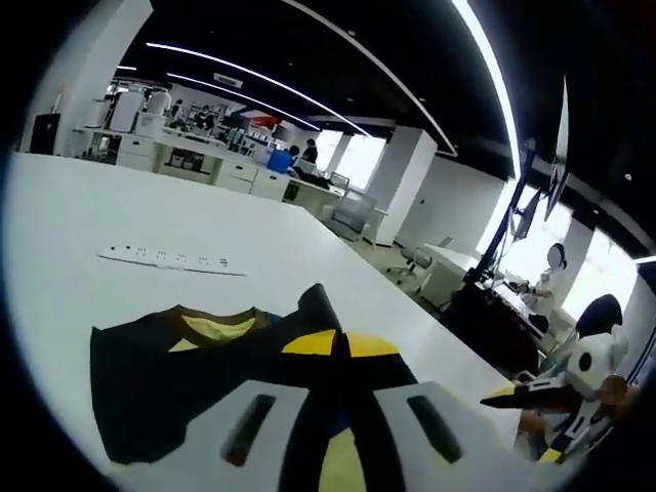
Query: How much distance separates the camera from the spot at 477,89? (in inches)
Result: 69.6in.
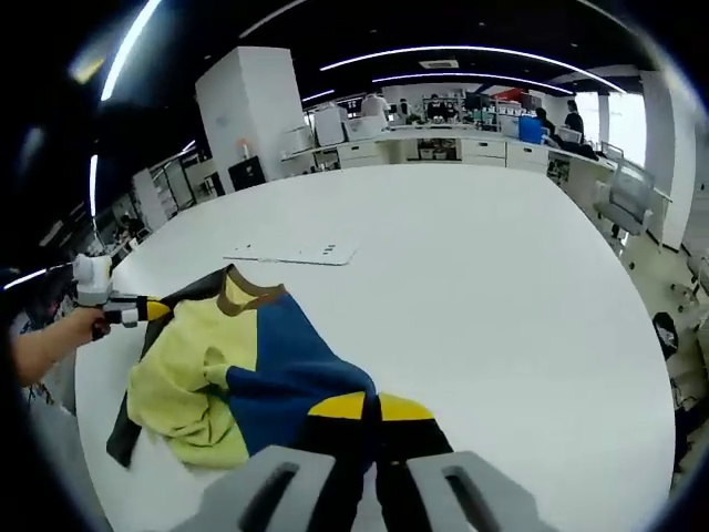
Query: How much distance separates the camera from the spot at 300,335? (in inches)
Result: 8.7in.
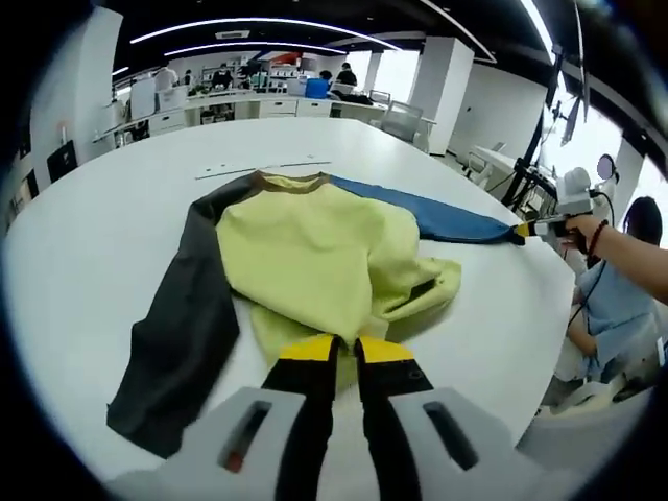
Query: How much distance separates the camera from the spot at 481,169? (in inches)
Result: 91.7in.
